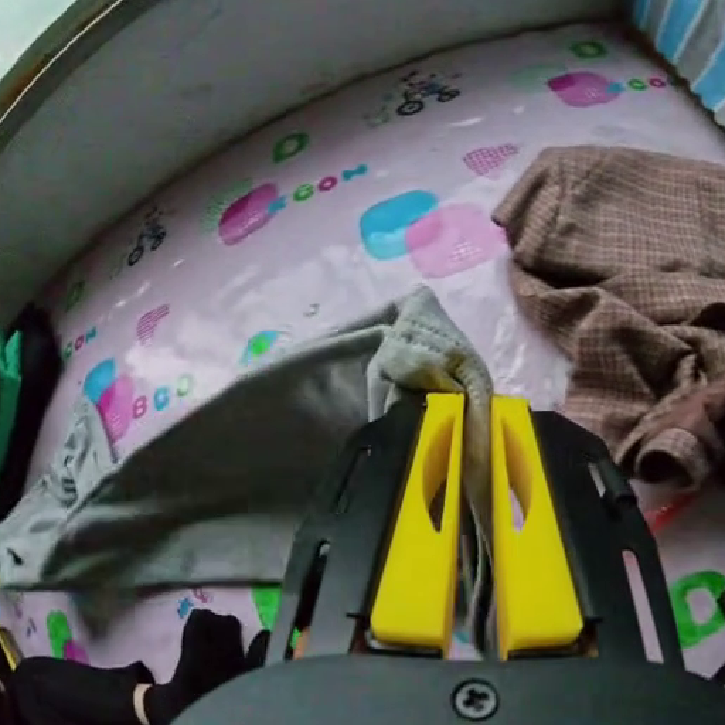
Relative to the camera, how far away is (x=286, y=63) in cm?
83.7

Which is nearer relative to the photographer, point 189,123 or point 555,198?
point 555,198

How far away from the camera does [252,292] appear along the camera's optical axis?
0.75m

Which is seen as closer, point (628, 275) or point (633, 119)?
point (628, 275)

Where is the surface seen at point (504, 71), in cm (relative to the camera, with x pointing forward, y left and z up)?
(75.4, -28.5, 69.8)

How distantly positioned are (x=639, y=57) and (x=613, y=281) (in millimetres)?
774

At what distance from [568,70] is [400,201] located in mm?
546

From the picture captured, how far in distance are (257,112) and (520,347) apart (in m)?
0.93

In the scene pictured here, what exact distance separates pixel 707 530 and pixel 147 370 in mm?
1017

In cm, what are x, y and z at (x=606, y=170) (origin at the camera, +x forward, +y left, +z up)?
(46.9, -34.1, 29.6)

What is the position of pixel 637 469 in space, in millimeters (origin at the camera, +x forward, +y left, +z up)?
(304, -259, -103)

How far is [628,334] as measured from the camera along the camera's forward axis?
37.5 centimetres

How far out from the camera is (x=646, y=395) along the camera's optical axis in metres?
0.38

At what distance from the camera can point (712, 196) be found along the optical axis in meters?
0.41

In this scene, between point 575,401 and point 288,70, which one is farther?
point 288,70

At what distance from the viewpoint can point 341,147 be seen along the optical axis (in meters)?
0.82

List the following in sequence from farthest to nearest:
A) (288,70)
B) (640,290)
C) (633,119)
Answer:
(288,70) > (633,119) > (640,290)

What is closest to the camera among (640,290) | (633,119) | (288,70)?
(640,290)

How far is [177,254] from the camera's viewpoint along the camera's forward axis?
91.1cm

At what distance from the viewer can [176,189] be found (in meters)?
1.05

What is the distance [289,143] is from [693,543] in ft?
3.67

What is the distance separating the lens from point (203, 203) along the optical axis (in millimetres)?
952

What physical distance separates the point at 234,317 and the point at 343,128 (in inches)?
19.70
